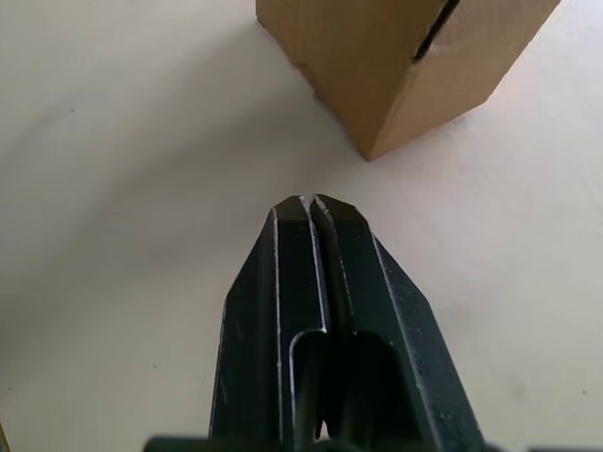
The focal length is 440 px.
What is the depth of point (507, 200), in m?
0.172
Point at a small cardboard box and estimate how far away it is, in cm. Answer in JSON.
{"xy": [403, 16], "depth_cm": 13.1}
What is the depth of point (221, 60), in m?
0.209
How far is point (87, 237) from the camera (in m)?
0.170
